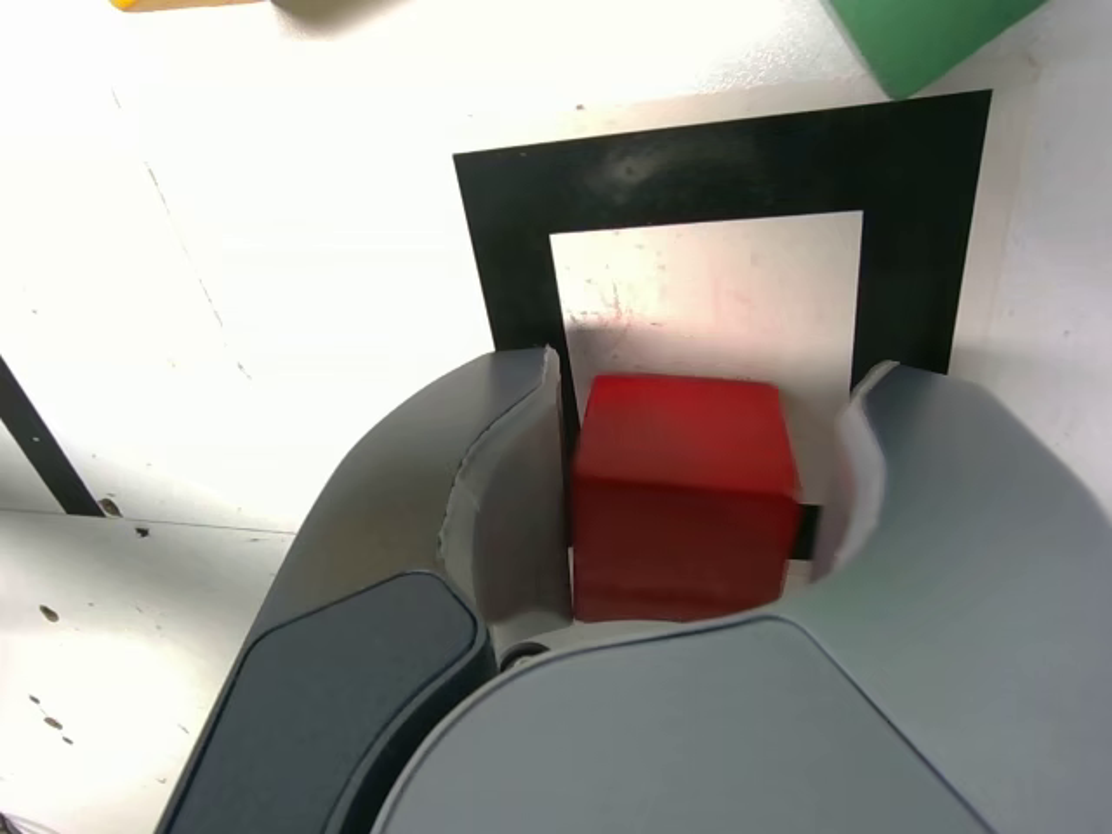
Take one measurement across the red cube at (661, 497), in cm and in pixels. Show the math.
True size ≈ 3.8 cm
Edges: (572, 499), (794, 495)
Size in pixels = √((794 − 572)² + (499 − 495)²) = 222 px
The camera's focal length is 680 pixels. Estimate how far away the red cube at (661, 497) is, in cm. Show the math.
Depth = focal length × true size / size in pixels = 680 × 3.8 / 222 = 11.6 cm
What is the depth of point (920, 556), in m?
0.067
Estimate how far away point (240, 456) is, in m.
0.209
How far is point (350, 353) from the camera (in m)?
0.176
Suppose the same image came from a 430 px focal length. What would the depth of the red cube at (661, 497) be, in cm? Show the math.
Depth = focal length × true size / size in pixels = 430 × 3.8 / 222 = 7.4 cm
